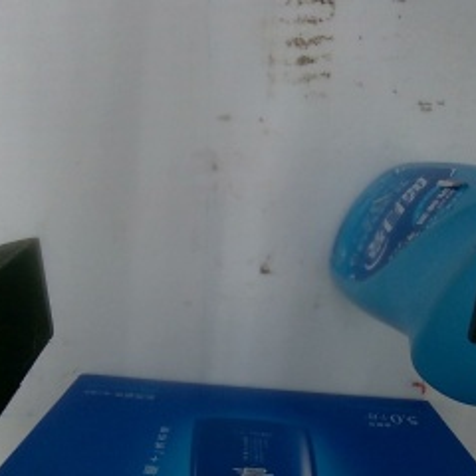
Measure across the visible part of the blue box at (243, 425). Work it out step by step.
Physical size ~ 24.3 cm
Endpoints: (38, 425), (445, 425)
Size in the image = 445 - 38 = 407 px
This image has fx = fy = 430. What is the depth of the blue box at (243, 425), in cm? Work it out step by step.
Distance from the camera = focal length * physical size / size in the image = 430 * 24.3 / 407 = 25.7 cm
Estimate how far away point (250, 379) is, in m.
0.300
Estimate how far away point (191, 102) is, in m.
0.273
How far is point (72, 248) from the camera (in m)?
0.293
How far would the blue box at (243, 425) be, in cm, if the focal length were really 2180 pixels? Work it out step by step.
Distance from the camera = focal length * physical size / size in the image = 2180 * 24.3 / 407 = 130.2 cm
